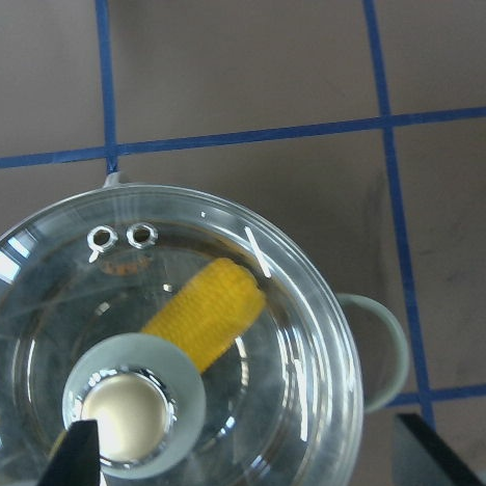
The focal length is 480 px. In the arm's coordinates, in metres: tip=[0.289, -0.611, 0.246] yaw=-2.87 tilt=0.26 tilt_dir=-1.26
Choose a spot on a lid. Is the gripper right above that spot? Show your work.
Lid: pixel (243, 383)
Spot straight below the gripper: (227, 373)
Error right in the picture ≈ 0.012 m
Error up in the picture ≈ -0.008 m
Picture right, in the arm's axes = (cos(yaw), sin(yaw)) = (cos(-2.87), sin(-2.87)) = (-0.963, -0.268)
Picture up, in the arm's axes = (-sin(yaw), cos(yaw)) = (0.268, -0.963)
Move = error right × picture right + error up × picture up = 0.012 × (-0.963, -0.268) + (-0.008) × (0.268, -0.963) = (-0.014, 0.004) m
Goal = tip + move = (0.289, -0.611) + (-0.014, 0.004) = (0.275, -0.607) m
Distance to move = √((-0.014)² + 0.004²) = 0.015 m
Lined up (within 0.02 m)? 0.015 < 0.02, so yes
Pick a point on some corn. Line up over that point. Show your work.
Corn: pixel (220, 301)
Spot straight below the gripper: (227, 373)
Error right in the picture ≈ -0.005 m
Error up in the picture ≈ 0.050 m
Picture right, in the arm's axes = (cos(yaw), sin(yaw)) = (cos(-2.87), sin(-2.87)) = (-0.963, -0.268)
Picture up, in the arm's axes = (-sin(yaw), cos(yaw)) = (0.268, -0.963)
Move = error right × picture right + error up × picture up = -0.005 × (-0.963, -0.268) + 0.050 × (0.268, -0.963) = (0.018, -0.047) m
Goal = tip + move = (0.289, -0.611) + (0.018, -0.047) = (0.307, -0.658) m
Distance to move = √(0.018² + (-0.047)²) = 0.050 m
Lined up already (within 0.02 m)? 0.050 ≥ 0.02, so no
